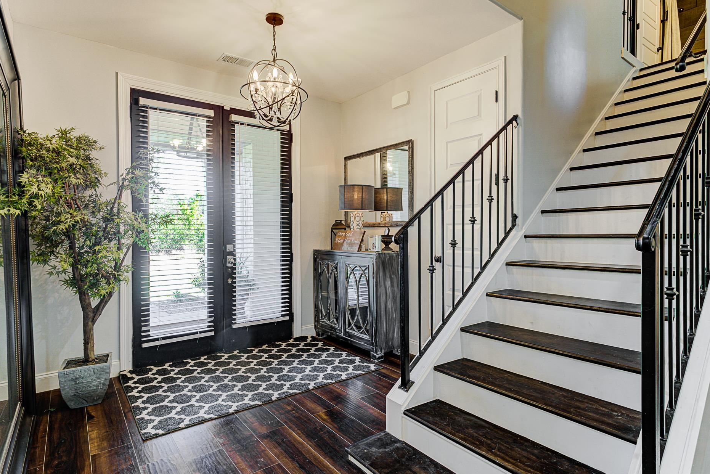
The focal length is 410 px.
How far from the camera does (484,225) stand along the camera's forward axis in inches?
129

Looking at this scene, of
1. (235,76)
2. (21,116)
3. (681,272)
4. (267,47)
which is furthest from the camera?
(235,76)

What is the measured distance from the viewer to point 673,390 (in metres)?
1.59

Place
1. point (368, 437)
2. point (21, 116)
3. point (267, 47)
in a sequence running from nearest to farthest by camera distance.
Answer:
1. point (368, 437)
2. point (21, 116)
3. point (267, 47)

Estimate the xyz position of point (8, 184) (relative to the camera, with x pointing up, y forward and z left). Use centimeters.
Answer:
(30, 232, 197)

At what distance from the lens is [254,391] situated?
3.05 m

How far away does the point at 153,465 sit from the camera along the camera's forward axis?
2131 mm

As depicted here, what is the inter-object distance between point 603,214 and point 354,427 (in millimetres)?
2241

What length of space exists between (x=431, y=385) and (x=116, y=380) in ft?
8.52

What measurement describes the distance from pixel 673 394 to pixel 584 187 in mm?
1961

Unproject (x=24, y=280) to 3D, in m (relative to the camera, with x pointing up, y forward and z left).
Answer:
(-0.28, 2.67, 2.17)

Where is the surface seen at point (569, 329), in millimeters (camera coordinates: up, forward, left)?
(-517, 2276, -1202)

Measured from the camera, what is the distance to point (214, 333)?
3.91 meters

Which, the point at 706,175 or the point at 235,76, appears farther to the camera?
the point at 235,76

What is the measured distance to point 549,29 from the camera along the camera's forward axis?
3.26m

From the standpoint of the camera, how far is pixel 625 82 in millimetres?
4245

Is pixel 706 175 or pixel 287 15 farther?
pixel 287 15

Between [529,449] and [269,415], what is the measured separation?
1608mm

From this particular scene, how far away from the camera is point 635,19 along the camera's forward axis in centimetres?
489

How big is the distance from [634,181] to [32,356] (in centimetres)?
435

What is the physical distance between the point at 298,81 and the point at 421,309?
7.41 ft

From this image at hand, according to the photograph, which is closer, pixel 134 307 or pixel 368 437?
pixel 368 437

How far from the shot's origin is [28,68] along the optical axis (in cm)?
305
